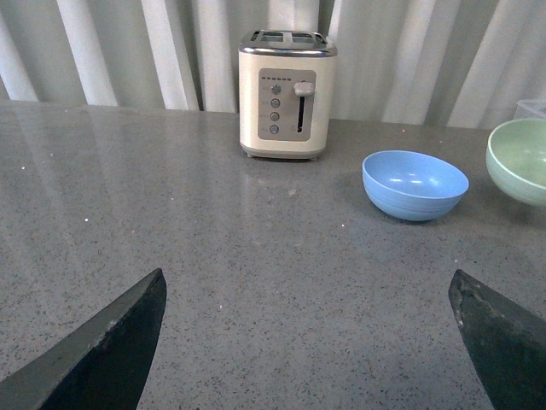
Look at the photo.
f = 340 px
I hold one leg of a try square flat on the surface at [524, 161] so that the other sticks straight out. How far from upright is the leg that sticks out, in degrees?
Approx. 61°.

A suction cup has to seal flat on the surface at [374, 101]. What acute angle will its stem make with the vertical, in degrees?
Approx. 89°.

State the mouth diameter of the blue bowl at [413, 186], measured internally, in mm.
Approx. 130 mm.

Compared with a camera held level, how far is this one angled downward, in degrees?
Approx. 32°.

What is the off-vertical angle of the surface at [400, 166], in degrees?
Approx. 21°.

